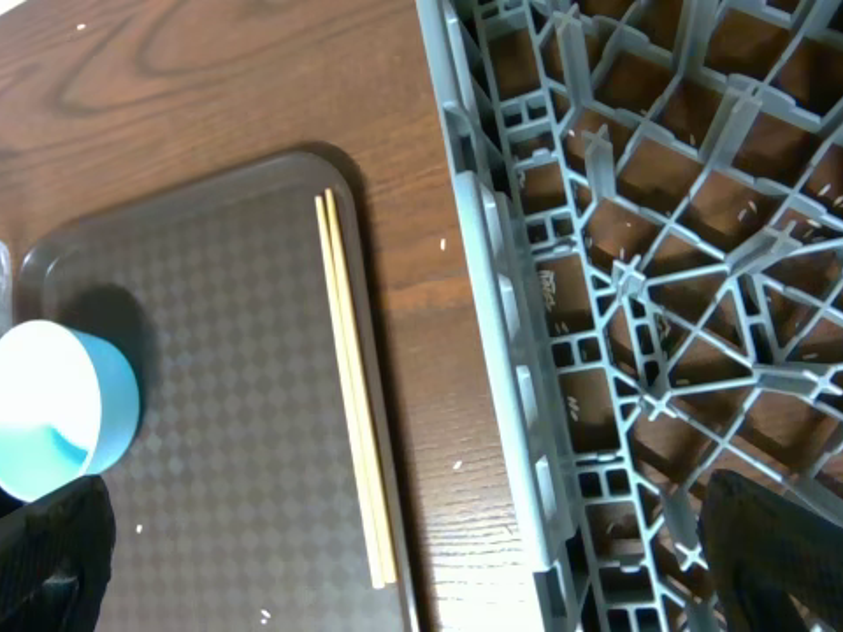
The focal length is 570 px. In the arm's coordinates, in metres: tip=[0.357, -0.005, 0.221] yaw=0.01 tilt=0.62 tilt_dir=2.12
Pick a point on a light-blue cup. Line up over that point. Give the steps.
Light-blue cup: at (58, 388)
Going straight down, the gripper lands at: (533, 435)
Gap right in the image: about -0.363 m
Gap up in the image: about 0.010 m
Image right, in the arm's axes = (cos(yaw), sin(yaw)) = (cos(0.01), sin(0.01)) = (1.000, 0.010)
Image up, in the arm's axes = (-sin(yaw), cos(yaw)) = (-0.010, 1.000)
Move = gap right * image right + gap up * image up = -0.363 * (1.000, 0.010) + 0.010 * (-0.010, 1.000) = (-0.363, 0.006) m
Goal = tip + move = (0.357, -0.005) + (-0.363, 0.006) = (-0.006, 0.001) m
Length of the move = sqrt((-0.363)^2 + 0.006^2) = 0.363 m
Already lined up (within 0.02 m)? 0.363 >= 0.02, so no
